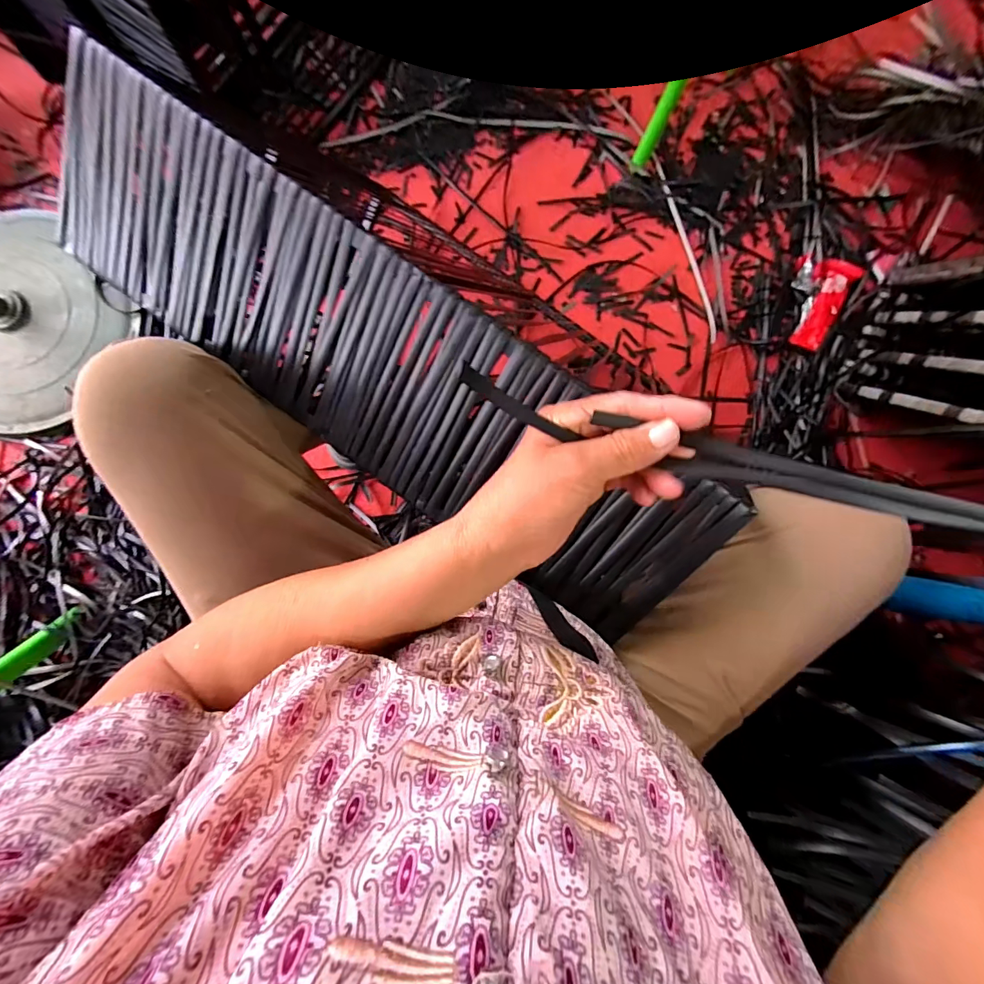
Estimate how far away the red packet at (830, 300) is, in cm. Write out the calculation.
Opposite edges: (844, 261), (793, 346)
Real span ~ 20.1 cm
Span in the image = sqrt((844 - 793)**2 + (346 - 261)**2) = 99 px
Focal length ~ 440 px
Distance from the camera = focal length * real span / span in the image = 440 * 20.1 / 99 = 89.3 cm
